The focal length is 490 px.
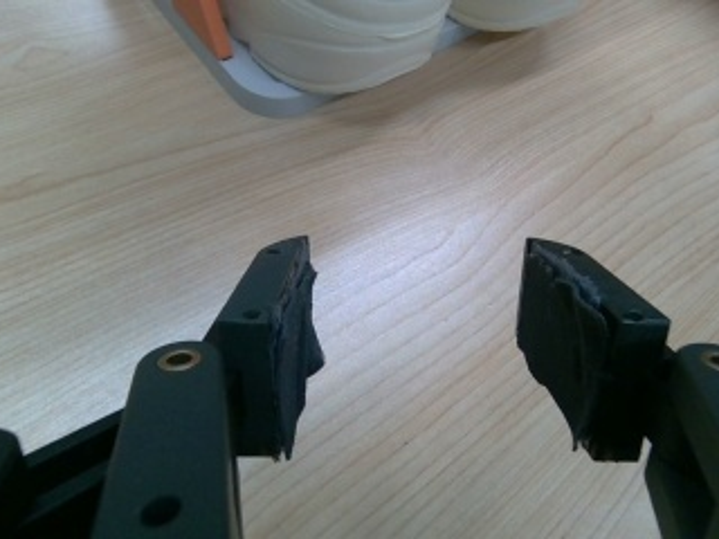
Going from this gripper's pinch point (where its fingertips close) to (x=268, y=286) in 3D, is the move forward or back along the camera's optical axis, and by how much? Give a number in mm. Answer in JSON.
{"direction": "back", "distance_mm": 26}

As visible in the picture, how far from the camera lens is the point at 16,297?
0.161m

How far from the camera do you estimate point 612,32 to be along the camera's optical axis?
11.83 inches

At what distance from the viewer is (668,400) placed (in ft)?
0.233

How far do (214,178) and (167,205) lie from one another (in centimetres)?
2.2

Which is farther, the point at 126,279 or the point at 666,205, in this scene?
the point at 666,205

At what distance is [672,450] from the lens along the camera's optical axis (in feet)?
0.227

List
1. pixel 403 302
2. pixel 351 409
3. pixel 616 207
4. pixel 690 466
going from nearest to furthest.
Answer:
1. pixel 690 466
2. pixel 351 409
3. pixel 403 302
4. pixel 616 207

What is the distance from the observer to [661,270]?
226mm

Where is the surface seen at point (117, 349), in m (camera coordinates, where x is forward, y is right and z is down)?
(0.161, -0.079, 0.026)

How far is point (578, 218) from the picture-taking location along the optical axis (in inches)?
9.00

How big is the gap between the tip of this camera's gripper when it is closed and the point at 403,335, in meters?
0.077

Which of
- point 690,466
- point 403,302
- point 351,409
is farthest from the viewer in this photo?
point 403,302

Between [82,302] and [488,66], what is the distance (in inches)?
8.85

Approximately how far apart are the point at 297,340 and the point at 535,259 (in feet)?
0.166

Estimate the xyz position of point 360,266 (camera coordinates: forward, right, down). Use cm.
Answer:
(19.3, 0.1, -0.1)

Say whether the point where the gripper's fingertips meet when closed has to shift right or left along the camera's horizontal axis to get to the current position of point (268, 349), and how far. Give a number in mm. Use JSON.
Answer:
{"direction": "left", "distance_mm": 26}

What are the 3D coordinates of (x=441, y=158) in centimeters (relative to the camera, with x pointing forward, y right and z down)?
(22.6, 3.8, -5.2)

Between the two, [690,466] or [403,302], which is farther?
[403,302]

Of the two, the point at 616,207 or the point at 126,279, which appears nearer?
the point at 126,279

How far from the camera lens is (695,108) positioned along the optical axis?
0.286m

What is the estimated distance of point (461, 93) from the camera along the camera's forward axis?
9.76 inches

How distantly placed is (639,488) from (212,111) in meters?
0.227

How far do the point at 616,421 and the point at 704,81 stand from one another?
1.042 ft

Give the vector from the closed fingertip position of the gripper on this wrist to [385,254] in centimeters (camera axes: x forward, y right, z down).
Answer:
(8.6, -0.1, -0.8)

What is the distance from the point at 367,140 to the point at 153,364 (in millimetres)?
170

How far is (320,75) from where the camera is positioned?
0.196 m
